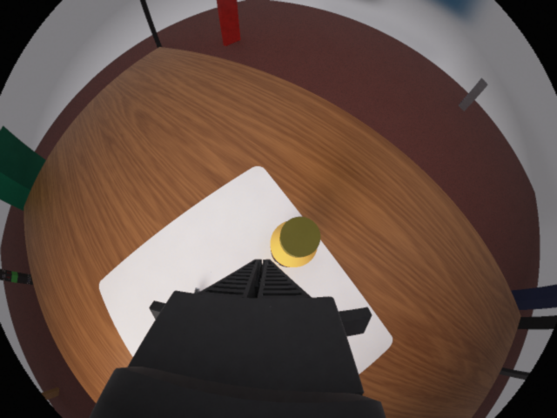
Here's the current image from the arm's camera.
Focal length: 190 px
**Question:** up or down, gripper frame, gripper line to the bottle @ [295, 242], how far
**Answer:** Should be 0.3 centimeters up.

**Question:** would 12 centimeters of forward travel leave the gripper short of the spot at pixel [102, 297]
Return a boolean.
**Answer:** False

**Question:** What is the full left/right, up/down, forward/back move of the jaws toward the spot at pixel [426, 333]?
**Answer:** The move is 28.8 centimeters right, 22.2 centimeters down and 4.1 centimeters forward.

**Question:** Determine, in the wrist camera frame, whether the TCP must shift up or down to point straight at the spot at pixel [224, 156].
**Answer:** In the picture, up.

